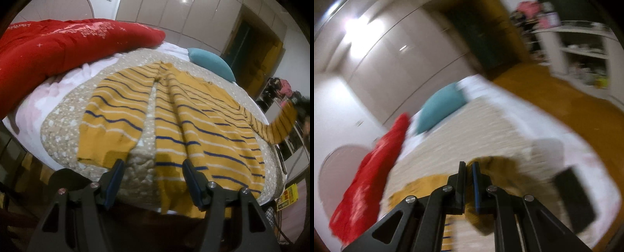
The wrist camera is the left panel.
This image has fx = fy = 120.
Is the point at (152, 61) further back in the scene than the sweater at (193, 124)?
yep
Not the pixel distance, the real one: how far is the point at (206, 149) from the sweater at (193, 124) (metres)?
0.053 metres
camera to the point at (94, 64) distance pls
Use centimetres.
35.4 centimetres
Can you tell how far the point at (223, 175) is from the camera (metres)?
0.184 metres
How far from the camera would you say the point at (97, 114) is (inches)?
7.0 inches
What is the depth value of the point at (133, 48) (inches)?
21.9 inches
